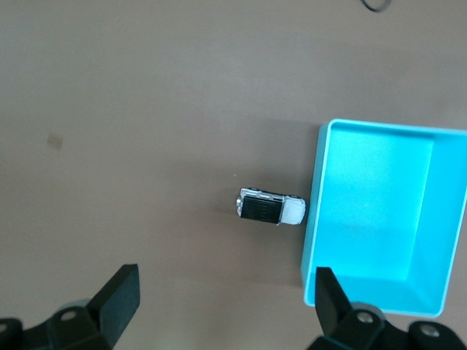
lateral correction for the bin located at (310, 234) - Right
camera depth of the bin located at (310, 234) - 513 mm
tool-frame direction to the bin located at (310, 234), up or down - Down
